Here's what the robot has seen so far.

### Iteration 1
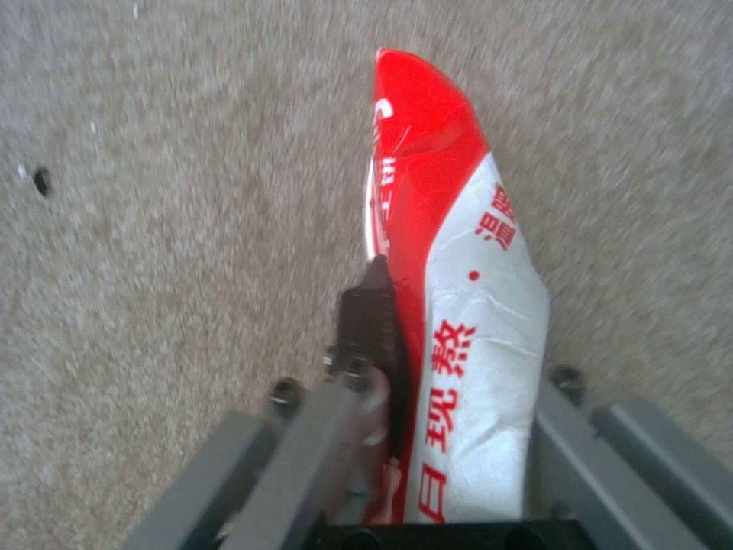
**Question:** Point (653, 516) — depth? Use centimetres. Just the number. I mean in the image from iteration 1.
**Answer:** 6.2


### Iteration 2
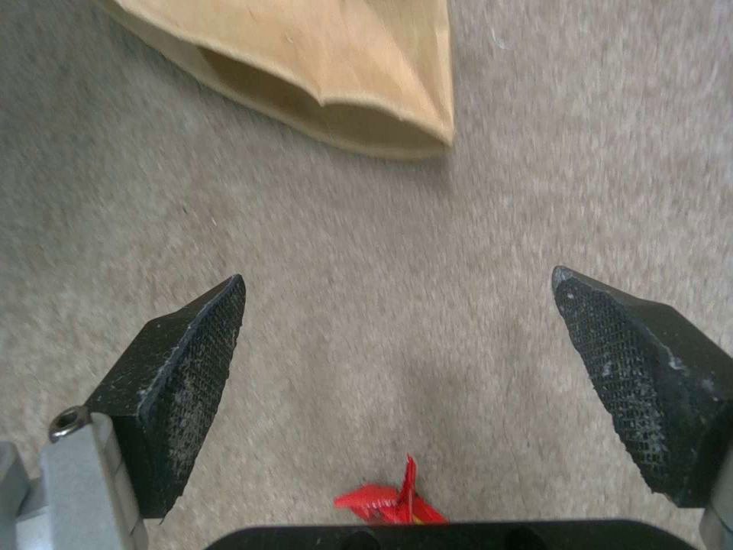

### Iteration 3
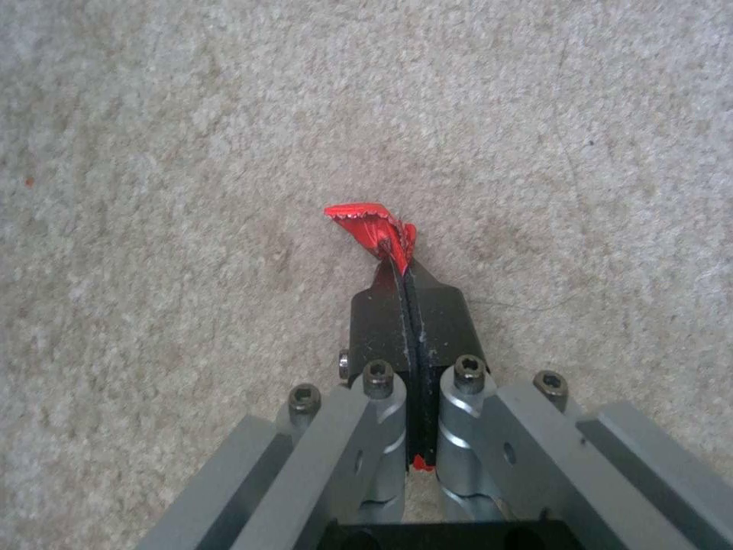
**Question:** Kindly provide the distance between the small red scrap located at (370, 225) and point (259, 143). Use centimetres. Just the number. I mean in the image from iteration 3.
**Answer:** 4.7

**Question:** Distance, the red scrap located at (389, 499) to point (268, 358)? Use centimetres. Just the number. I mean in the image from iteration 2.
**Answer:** 9.0

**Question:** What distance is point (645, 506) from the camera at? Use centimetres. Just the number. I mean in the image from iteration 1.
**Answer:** 6.3

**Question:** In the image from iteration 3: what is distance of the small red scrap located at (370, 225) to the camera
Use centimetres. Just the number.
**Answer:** 12.7

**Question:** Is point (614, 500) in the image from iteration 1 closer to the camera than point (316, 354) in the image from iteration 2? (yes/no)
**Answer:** Yes.

